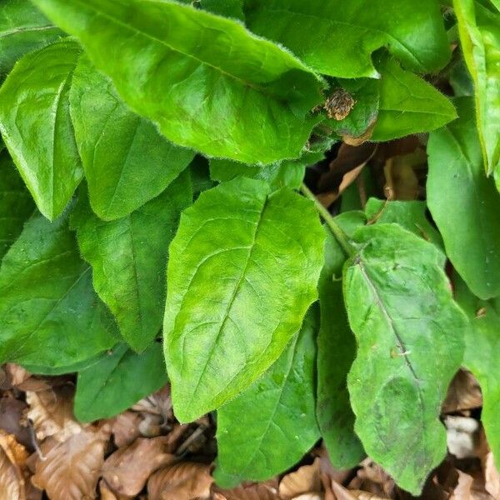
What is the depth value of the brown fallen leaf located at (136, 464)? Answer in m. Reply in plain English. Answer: Looking through the camera, the brown fallen leaf located at (136, 464) is about 0.499 m away.
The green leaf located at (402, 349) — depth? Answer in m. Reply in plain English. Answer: Along the camera's viewing axis, the green leaf located at (402, 349) is 0.437 m out.
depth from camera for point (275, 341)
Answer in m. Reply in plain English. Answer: The scene depth at point (275, 341) is 0.384 m.
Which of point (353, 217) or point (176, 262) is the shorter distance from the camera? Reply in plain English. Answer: Checking point (353, 217) against point (176, 262), the one with less depth is point (176, 262).
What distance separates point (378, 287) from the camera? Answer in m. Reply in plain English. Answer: The depth of point (378, 287) is 0.438 m.
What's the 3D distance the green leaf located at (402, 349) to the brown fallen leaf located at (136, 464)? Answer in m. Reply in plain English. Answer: In the real scene, the green leaf located at (402, 349) and the brown fallen leaf located at (136, 464) are separated by 0.168 m, point to point.
